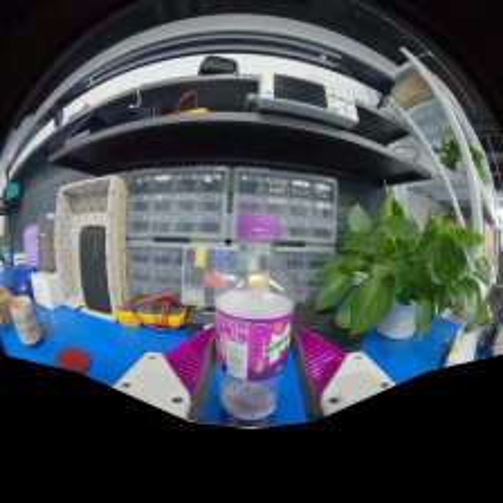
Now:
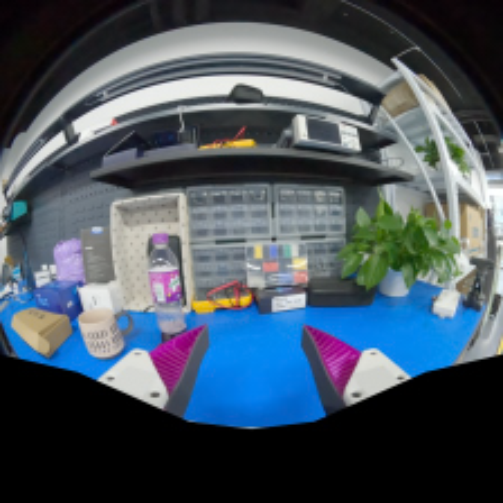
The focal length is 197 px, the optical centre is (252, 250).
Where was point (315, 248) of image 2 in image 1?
[288, 258]
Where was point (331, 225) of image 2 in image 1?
[314, 229]
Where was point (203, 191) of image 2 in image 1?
[147, 176]
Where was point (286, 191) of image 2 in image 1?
[250, 178]
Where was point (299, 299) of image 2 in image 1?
hidden
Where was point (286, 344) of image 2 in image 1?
hidden
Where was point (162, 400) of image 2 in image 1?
on the gripper
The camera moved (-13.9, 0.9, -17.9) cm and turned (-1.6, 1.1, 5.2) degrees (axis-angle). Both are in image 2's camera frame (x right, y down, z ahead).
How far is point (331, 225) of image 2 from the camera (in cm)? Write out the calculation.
Same point in image 1: (314, 229)
Lens distortion: too large to triangulate
Estimated depth ≈ 66.3 cm
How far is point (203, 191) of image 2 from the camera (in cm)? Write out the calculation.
Same point in image 1: (147, 176)
Lens distortion: too large to triangulate
Estimated depth ≈ 59.5 cm
